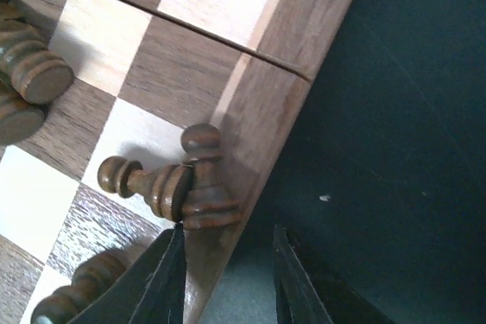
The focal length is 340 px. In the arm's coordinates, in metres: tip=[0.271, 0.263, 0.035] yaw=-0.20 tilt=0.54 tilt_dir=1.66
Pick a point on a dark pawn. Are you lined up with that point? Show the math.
Dark pawn: at (210, 206)
Going straight down, the gripper lands at: (230, 243)
Gap right in the image ≈ -0.004 m
Gap up in the image ≈ 0.013 m
Image right, in the arm's axes = (cos(yaw), sin(yaw)) = (cos(-0.20), sin(-0.20)) = (0.980, -0.199)
Image up, in the arm's axes = (-sin(yaw), cos(yaw)) = (0.199, 0.980)
Move = gap right × image right + gap up × image up = -0.004 × (0.980, -0.199) + 0.013 × (0.199, 0.980) = (-0.001, 0.014) m
Goal = tip + move = (0.271, 0.263) + (-0.001, 0.014) = (0.270, 0.277) m
Length of the move = √((-0.001)² + 0.014²) = 0.014 m
Lined up (within 0.02 m)? 0.014 < 0.02, so yes
